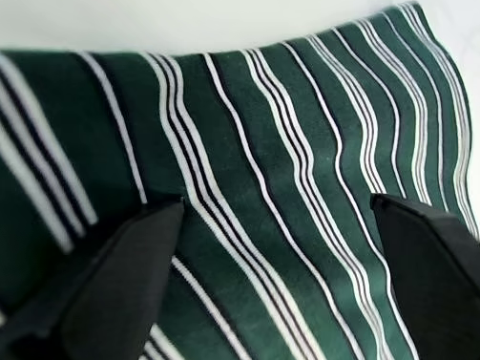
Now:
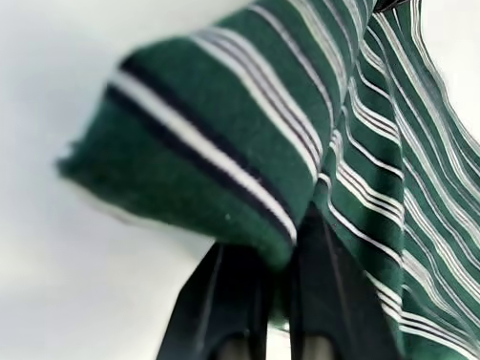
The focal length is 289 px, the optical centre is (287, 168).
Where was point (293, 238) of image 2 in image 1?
moved
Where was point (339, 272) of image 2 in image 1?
on the gripper
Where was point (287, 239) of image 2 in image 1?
moved
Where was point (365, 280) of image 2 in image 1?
on the gripper
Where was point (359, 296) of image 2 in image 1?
on the gripper
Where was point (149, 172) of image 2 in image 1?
moved
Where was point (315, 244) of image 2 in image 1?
on the gripper
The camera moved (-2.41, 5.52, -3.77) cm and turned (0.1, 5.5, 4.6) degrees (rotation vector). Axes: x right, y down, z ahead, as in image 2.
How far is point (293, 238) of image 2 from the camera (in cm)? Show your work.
Same point in image 1: it moved, so can't triangulate
Estimated depth ≈ 6.7 cm
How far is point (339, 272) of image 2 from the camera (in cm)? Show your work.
Same point in image 1: it moves with the camera, so can't triangulate
Estimated depth ≈ 6.3 cm
